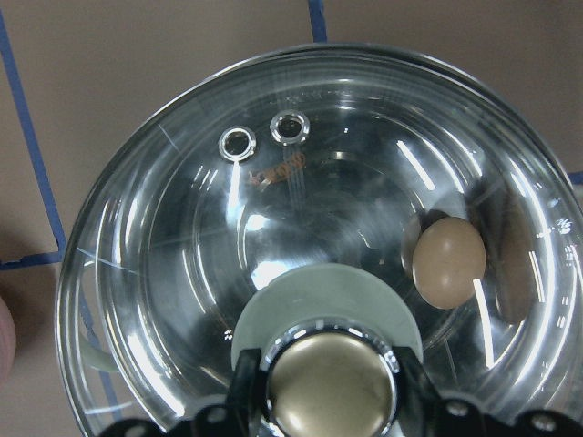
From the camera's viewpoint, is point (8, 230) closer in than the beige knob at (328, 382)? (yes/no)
no

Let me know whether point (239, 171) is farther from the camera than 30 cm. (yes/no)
no

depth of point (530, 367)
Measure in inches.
8.2 in

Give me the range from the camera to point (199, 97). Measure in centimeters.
19.1 cm

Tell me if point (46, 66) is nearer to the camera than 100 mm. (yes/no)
no

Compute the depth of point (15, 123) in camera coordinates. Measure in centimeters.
34.0 cm

